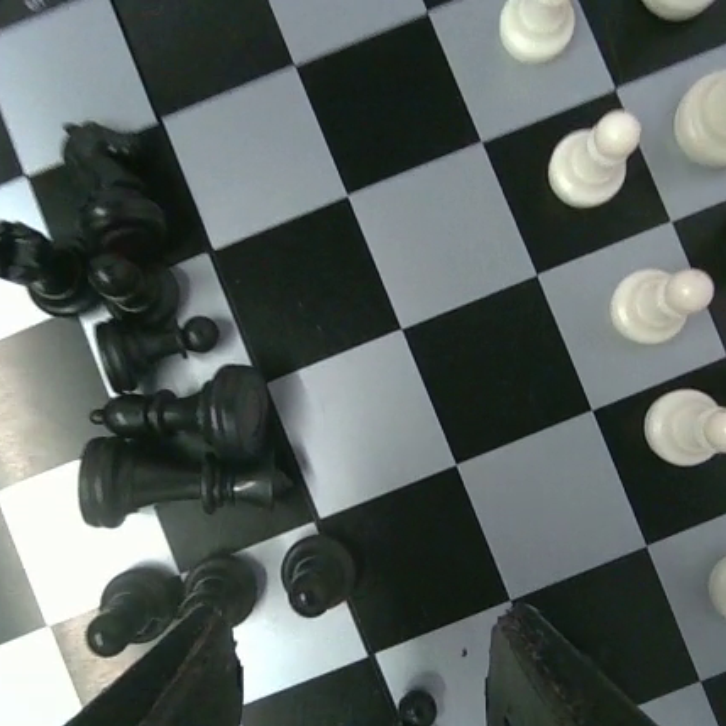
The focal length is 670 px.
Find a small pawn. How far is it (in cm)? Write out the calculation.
Position in the image: (588, 161)
Opposite edges: (572, 132), (622, 182)
Size in pixels = sqrt((622 - 572)**2 + (182 - 132)**2) = 71 px
Actual size ~ 1.5 cm
Depth = focal length * actual size / size in pixels = 670 * 1.5 / 71 = 14.2 cm
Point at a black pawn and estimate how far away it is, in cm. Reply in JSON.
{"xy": [141, 599], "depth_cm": 13.6}
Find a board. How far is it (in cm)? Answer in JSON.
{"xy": [381, 253], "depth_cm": 14.4}
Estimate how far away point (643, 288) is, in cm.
13.5
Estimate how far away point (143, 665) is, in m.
0.07
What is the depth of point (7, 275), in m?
0.12
